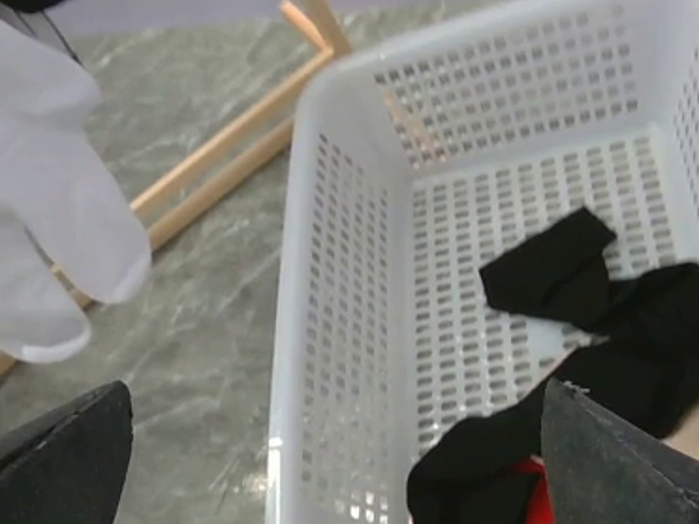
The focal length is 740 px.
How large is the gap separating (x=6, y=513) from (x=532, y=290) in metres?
0.406

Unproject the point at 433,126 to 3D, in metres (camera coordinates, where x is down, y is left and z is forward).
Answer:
(-0.095, -0.059, 0.531)

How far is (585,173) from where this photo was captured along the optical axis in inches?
19.90

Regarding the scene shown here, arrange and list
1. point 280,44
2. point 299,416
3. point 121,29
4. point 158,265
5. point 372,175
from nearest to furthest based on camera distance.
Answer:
point 299,416 < point 372,175 < point 158,265 < point 280,44 < point 121,29

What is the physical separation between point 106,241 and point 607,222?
32.8cm

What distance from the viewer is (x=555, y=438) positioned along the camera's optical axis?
135 mm

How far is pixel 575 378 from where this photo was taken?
1.357 ft

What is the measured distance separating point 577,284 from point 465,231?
0.312 feet

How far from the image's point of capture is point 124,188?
2.344 feet

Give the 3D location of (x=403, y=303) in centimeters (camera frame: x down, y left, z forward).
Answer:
(2.9, -3.7, 50.9)

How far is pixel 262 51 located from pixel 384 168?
258mm

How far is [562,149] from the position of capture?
52.3 centimetres

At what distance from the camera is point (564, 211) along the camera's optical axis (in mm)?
497

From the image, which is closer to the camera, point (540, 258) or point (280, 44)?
point (540, 258)

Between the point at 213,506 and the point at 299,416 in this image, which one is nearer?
the point at 299,416

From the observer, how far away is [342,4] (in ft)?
2.341

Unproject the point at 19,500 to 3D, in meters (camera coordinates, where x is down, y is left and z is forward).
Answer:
(0.033, 0.045, 0.100)

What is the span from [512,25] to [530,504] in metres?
0.291

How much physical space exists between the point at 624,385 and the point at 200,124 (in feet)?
1.560

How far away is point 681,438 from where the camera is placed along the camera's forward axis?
379 millimetres

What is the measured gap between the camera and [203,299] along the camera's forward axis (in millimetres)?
599

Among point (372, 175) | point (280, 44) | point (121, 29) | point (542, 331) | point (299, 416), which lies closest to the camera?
point (299, 416)

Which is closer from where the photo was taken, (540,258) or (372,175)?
(540,258)
